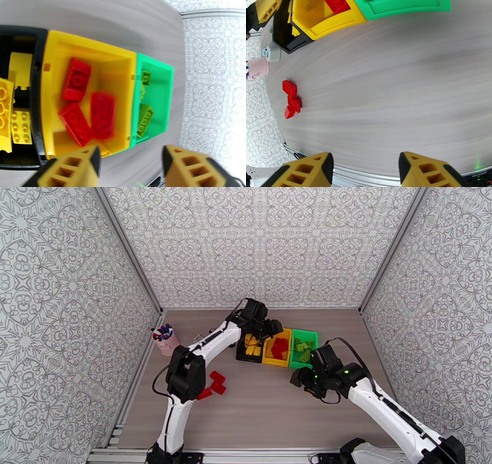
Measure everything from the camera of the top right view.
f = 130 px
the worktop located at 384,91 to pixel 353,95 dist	0.06 metres
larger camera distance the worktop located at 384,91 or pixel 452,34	The worktop located at 384,91
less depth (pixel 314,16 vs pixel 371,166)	Pixel 314,16
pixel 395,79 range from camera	0.20 metres
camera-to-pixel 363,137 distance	0.26 metres
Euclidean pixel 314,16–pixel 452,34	0.24 metres
